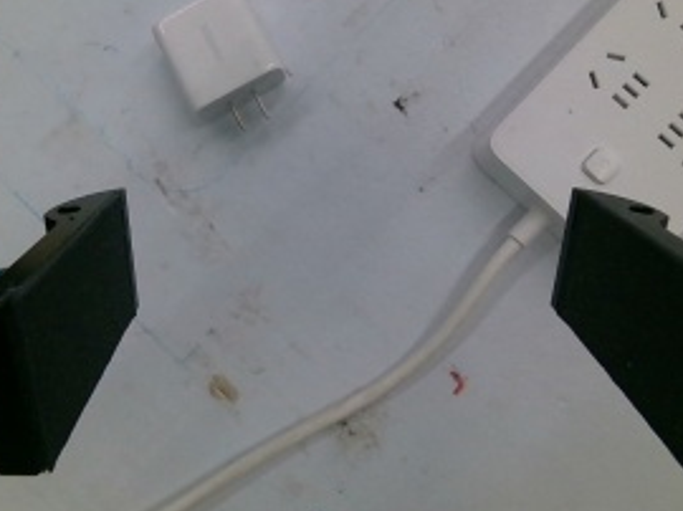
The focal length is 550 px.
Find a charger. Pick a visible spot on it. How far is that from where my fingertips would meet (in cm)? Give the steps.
Where the fingertips would meet: at (343, 251), depth ~ 11.4 cm
Charger: at (211, 39), depth ~ 25.4 cm
Ahead = object depth - fingertip depth = 25.4 - 11.4 = 14.0 cm
Right of the fingertips ~ -4.9 cm
Down from the fingertips ~ -8.9 cm
Straight-line distance = sqrt(ahead**2 + right**2 + down**2) = sqrt(14.0**2 + (-4.9)**2 + (-8.9)**2) = 17.3 cm
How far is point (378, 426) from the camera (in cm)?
26.1
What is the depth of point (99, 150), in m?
0.282
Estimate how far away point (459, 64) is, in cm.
27.1
